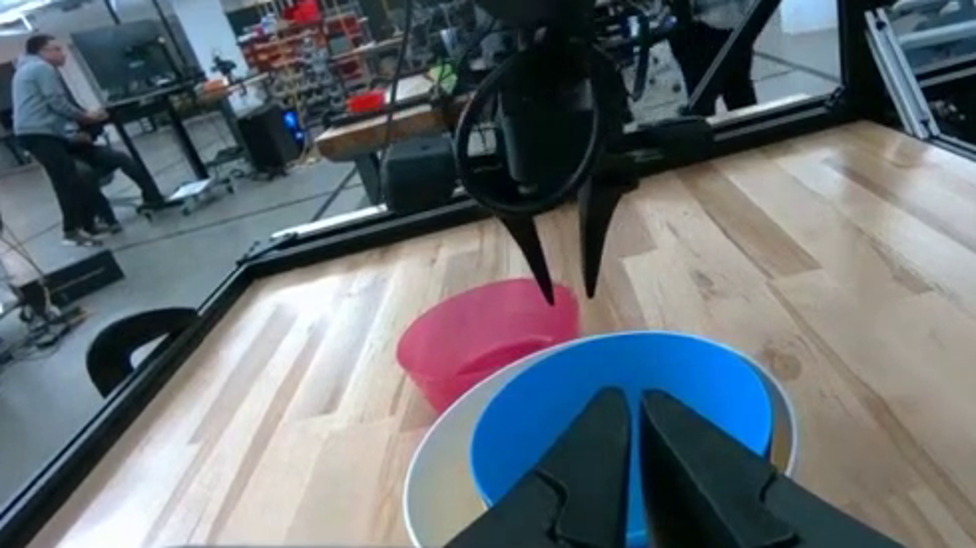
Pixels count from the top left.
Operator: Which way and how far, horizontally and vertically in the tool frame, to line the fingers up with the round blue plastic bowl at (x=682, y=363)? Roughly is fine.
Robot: right by 4 centimetres / down by 6 centimetres
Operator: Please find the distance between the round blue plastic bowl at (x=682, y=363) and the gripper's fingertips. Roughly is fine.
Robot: approx. 19 centimetres
